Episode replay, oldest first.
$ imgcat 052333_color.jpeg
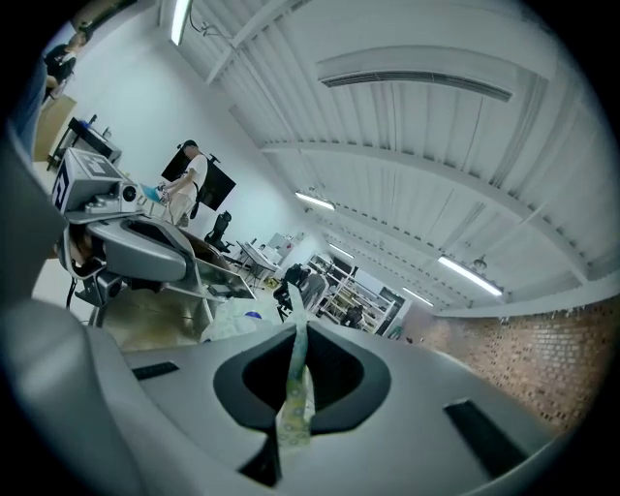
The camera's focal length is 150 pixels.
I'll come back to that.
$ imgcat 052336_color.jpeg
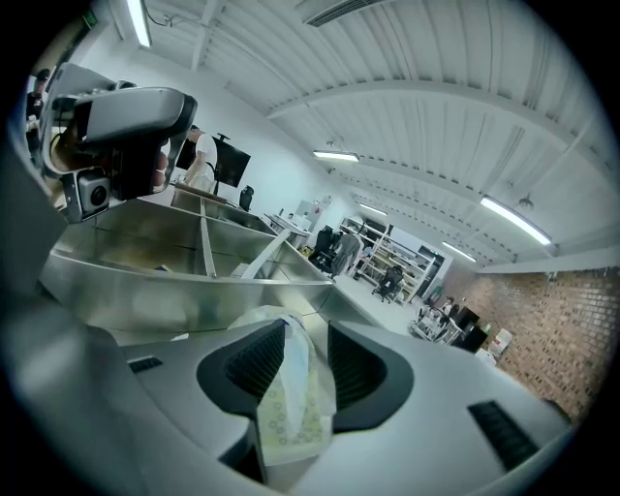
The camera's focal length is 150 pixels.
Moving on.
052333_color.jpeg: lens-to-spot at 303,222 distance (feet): 15
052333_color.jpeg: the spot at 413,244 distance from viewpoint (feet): 8
